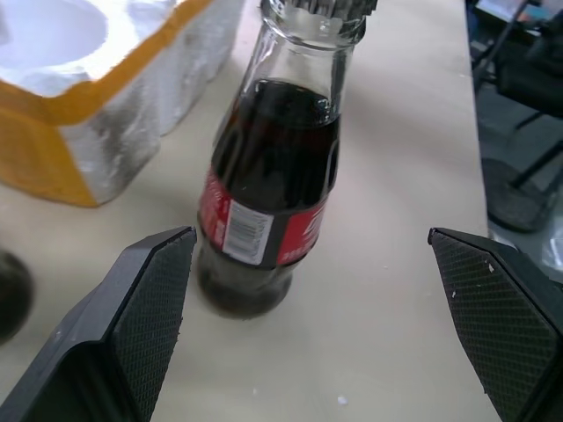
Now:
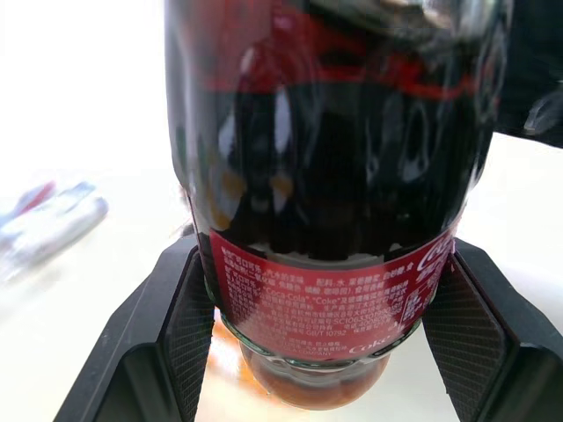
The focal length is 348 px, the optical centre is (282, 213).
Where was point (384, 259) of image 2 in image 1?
moved
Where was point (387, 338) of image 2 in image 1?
moved
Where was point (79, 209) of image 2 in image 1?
out of view
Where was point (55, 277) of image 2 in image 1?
out of view
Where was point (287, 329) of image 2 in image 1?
moved
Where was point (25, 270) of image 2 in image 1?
out of view
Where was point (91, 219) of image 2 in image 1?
out of view
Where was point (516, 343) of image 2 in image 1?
moved
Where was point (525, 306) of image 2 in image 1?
on the gripper
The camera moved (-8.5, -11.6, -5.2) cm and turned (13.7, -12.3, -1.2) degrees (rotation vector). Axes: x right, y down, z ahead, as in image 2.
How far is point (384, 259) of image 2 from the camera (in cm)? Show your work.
In image 1: it moved, so can't triangulate
Depth ≈ 5.4 cm
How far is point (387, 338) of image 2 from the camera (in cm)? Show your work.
In image 1: it moved, so can't triangulate
Depth ≈ 6.7 cm
